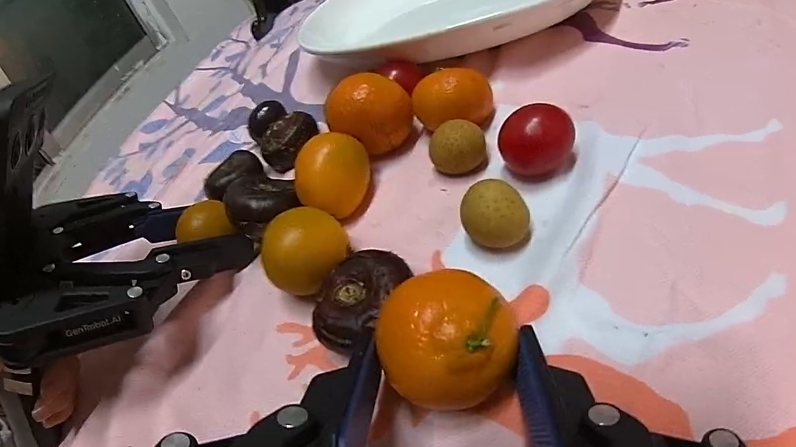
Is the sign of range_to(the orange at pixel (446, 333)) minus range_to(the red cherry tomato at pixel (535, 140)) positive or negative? negative
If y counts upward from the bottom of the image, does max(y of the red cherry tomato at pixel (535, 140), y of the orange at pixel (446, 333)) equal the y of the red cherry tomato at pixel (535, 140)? yes
